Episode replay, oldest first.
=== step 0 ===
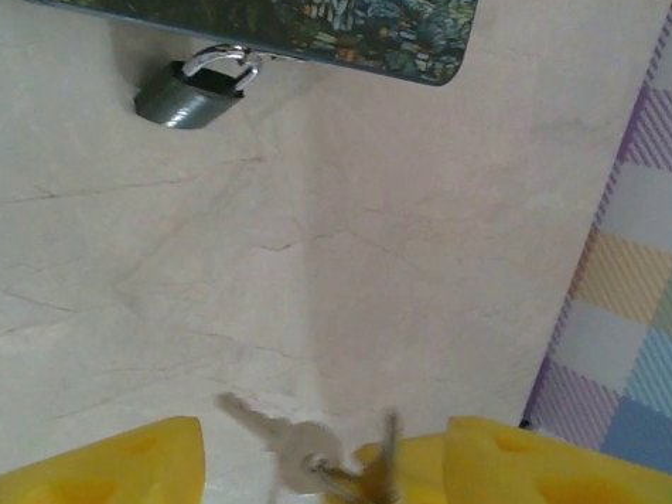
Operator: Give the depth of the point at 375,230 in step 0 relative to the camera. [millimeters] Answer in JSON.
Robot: {"value_mm": 349}
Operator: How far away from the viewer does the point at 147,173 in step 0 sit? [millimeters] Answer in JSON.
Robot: {"value_mm": 226}
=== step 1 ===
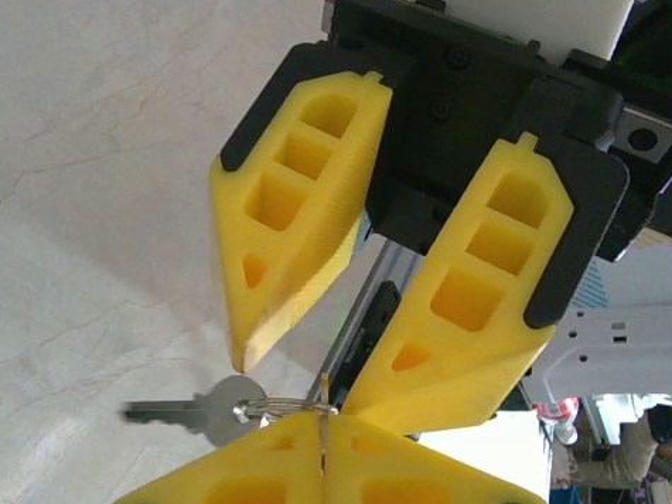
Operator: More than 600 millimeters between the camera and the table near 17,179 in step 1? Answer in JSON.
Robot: {"value": false}
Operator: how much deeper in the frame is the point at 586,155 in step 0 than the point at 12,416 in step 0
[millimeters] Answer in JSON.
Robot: {"value_mm": 327}
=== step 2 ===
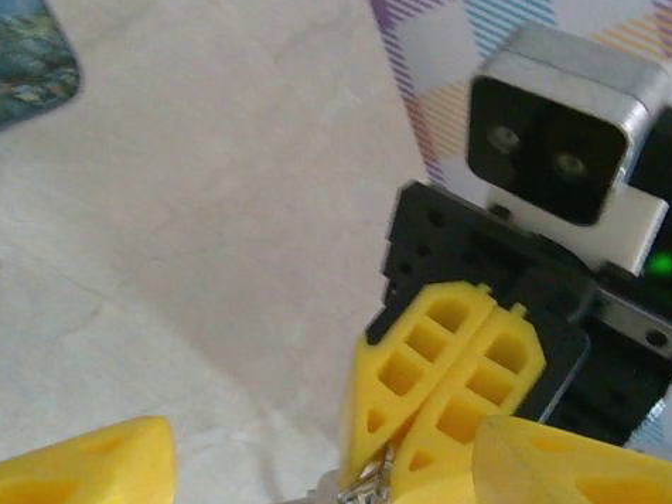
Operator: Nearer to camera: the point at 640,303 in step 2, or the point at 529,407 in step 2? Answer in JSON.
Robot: {"value": "point at 529,407 in step 2"}
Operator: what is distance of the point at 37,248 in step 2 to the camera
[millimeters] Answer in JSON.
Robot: {"value_mm": 265}
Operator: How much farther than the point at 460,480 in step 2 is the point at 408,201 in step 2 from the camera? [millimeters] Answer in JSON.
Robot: {"value_mm": 56}
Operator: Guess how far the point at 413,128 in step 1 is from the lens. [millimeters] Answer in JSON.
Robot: {"value_mm": 146}
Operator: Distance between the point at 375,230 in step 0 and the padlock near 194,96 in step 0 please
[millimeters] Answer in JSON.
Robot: {"value_mm": 173}
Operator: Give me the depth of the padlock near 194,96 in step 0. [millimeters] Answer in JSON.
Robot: {"value_mm": 199}
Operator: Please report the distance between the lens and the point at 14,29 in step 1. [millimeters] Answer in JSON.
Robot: {"value_mm": 278}
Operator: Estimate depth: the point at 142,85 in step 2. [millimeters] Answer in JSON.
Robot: {"value_mm": 332}
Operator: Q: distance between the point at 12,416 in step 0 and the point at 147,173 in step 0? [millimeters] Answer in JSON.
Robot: {"value_mm": 113}
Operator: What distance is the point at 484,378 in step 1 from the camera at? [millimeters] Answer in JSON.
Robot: {"value_mm": 98}
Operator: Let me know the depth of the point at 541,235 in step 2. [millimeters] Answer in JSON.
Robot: {"value_mm": 186}
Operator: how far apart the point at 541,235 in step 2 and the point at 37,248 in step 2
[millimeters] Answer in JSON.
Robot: {"value_mm": 228}
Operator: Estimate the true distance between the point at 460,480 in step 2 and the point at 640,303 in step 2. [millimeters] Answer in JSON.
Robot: {"value_mm": 81}
